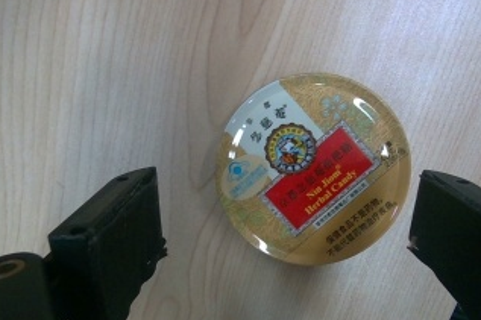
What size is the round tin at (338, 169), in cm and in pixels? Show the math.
Actual size ~ 6.8 cm
Opposite edges: (217, 169), (408, 169)
Size in pixels = 408 - 217 = 191 px
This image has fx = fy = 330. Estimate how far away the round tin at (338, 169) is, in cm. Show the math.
Distance from the camera = focal length * actual size / size in pixels = 330 * 6.8 / 191 = 11.7 cm
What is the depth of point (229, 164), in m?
0.12
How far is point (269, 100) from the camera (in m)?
0.12
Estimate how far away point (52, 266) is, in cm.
6.6
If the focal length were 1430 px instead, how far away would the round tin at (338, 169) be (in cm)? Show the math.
Distance from the camera = focal length * actual size / size in pixels = 1430 * 6.8 / 191 = 50.9 cm
